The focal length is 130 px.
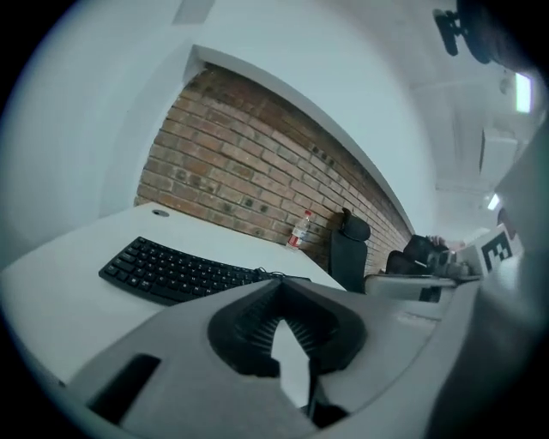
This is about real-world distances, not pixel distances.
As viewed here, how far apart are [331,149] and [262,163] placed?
0.45m

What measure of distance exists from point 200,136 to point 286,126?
1.363ft

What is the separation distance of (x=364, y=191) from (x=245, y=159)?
911mm

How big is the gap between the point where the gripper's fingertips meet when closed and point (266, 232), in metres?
0.57

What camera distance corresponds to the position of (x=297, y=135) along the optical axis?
0.61m

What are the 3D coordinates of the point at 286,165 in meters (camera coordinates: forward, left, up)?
(0.631, -0.054, 0.276)

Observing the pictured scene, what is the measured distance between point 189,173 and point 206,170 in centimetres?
7.7

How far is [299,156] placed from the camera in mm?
645

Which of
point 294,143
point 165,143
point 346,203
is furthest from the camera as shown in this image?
point 346,203

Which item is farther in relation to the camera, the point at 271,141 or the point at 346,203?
the point at 346,203

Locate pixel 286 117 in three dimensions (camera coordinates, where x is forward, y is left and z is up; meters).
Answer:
(0.569, -0.055, 0.525)

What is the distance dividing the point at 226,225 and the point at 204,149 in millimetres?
360

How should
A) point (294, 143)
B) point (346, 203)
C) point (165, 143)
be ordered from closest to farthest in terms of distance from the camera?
point (165, 143) < point (294, 143) < point (346, 203)

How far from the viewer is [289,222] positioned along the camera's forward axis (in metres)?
0.71

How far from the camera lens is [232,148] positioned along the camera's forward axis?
52.2 cm

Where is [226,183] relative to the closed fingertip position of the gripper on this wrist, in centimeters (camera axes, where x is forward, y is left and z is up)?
(43.6, 23.3, 21.4)

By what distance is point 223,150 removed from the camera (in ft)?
1.67

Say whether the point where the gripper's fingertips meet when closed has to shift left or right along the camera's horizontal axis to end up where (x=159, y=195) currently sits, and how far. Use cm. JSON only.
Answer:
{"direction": "left", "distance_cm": 51.5}

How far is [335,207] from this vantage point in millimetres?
817

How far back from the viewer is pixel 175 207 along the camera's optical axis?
48.6cm

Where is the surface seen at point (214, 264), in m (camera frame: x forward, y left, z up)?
(0.264, 0.137, -0.102)

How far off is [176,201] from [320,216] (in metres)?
0.78

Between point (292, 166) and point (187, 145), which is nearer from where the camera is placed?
point (187, 145)

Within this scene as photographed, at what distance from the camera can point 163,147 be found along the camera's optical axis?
16.07 inches

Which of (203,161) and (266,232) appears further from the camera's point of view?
(266,232)

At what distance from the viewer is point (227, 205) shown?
571 mm
